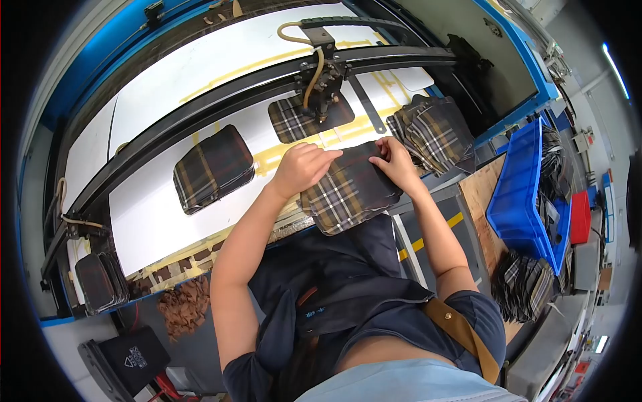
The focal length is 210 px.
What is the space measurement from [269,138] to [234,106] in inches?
5.37

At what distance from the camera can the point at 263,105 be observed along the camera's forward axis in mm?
459

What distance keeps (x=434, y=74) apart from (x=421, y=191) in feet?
1.479

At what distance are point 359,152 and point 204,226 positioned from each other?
1.267ft

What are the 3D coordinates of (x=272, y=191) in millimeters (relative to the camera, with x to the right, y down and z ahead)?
(-110, -15, 375)

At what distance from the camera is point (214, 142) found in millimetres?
405

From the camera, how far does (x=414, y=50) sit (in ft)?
1.243

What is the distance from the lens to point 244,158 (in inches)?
16.45

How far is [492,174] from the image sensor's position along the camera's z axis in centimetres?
55.7

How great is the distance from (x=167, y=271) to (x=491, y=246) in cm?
92.1

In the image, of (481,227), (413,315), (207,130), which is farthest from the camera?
(481,227)

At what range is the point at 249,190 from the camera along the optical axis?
1.379ft

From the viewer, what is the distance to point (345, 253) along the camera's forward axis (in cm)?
60.3

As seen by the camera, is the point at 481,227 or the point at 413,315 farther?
the point at 481,227

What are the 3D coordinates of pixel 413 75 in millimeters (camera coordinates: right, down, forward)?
(260, -395, 530)

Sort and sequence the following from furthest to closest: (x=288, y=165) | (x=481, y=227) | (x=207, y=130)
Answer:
(x=481, y=227) > (x=207, y=130) > (x=288, y=165)

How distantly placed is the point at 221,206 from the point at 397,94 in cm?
55.0

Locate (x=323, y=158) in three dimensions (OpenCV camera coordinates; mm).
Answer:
(-13, -72, 355)

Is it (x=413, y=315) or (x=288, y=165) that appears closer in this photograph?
(x=413, y=315)

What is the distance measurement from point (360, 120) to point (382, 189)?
0.600 feet

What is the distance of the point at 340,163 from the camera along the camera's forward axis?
0.445 m

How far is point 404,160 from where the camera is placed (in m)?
0.393
